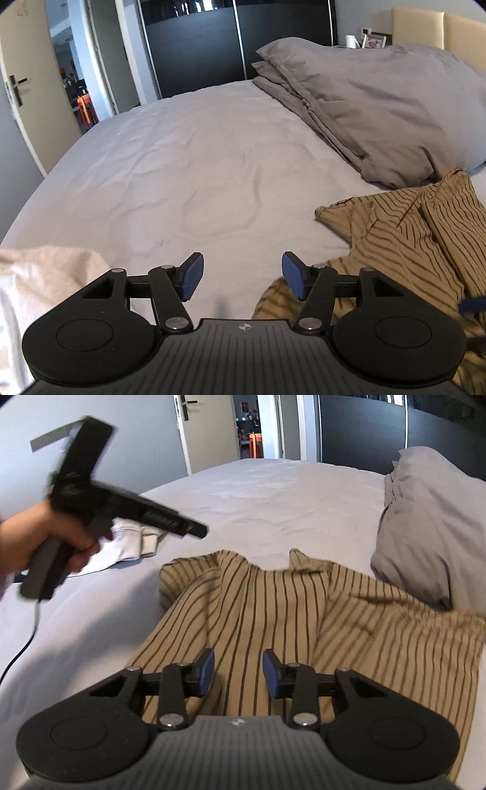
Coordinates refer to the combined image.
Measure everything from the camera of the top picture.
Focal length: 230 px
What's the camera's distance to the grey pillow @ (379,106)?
Somewhere near 14.6 inches.
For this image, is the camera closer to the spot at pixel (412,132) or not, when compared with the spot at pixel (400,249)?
No.
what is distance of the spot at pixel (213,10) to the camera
Around 53.0 inches.
